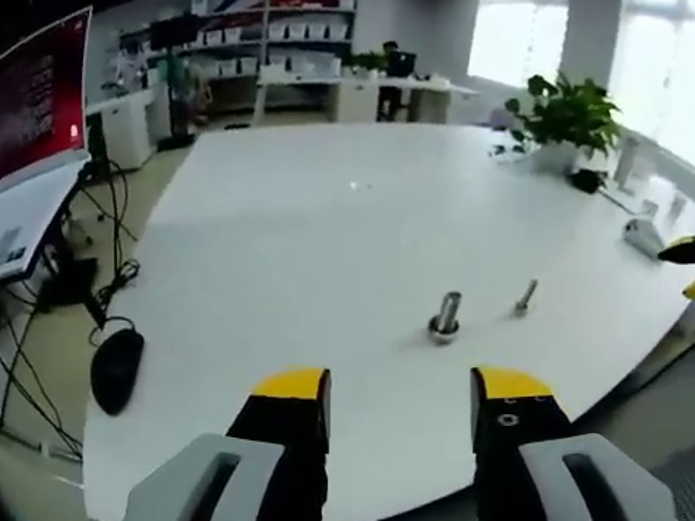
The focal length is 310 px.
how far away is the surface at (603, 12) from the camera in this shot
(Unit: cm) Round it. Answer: approximately 132 centimetres
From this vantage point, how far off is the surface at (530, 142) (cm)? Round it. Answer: approximately 82 centimetres
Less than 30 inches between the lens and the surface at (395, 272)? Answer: yes
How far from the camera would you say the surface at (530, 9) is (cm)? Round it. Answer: approximately 222 centimetres
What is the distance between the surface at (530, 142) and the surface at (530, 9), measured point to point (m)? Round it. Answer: approximately 3.23 metres
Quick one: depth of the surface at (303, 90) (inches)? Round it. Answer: approximately 188 inches
